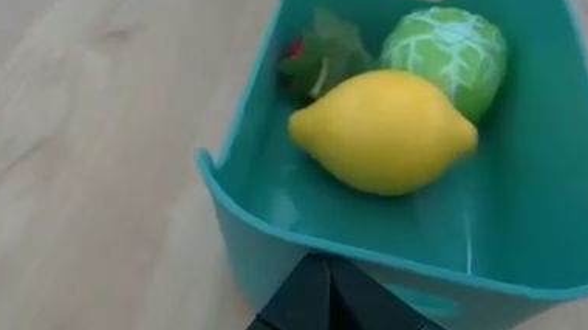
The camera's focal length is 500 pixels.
the spot at pixel (370, 112) distance to camera (metres): 0.17
camera-to-spot at pixel (147, 169) distance (metres): 0.19
depth order the spot at pixel (512, 11) vs the spot at pixel (180, 245) - farther: spot at pixel (512, 11)
3D dist the spot at pixel (370, 112) to the spot at pixel (180, 245) (metres): 0.08
the spot at pixel (181, 154) distance from the spot at pixel (98, 144) (metres): 0.03
sensor-to-spot at pixel (181, 154) distance (metres): 0.20
